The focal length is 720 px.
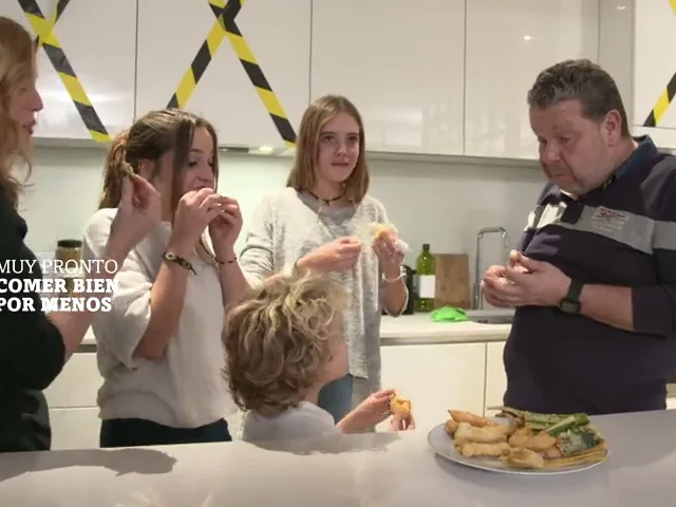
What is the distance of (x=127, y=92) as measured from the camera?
97.9 inches

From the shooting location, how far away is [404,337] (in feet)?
8.22

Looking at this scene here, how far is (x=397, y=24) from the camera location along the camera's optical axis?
2.75m

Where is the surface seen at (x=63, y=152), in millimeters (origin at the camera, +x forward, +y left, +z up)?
(2752, 1042, 384)

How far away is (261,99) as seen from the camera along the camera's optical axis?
2.60 meters

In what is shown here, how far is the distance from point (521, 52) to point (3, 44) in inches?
90.2

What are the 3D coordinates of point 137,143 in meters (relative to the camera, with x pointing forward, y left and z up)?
(1.46, 0.40, 0.22)

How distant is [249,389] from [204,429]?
0.70ft

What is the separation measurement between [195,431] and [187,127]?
0.60m

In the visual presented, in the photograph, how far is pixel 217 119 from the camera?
8.44 ft

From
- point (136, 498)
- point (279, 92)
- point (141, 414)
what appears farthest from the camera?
point (279, 92)

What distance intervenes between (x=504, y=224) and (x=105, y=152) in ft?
5.71

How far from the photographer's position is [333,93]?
8.84ft

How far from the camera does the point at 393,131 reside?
2.77 meters

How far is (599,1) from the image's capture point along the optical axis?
3.04 m

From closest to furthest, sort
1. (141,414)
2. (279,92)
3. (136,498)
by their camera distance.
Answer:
(136,498) < (141,414) < (279,92)

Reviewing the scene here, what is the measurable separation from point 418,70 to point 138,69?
3.42ft

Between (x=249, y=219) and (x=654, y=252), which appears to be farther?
(x=249, y=219)

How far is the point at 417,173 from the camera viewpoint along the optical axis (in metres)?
3.16

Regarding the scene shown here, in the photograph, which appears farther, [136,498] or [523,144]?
[523,144]

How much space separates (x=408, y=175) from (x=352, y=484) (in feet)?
7.61

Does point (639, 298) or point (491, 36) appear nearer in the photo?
point (639, 298)

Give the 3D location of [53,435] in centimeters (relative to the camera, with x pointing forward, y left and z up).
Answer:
(233, 92, -59)
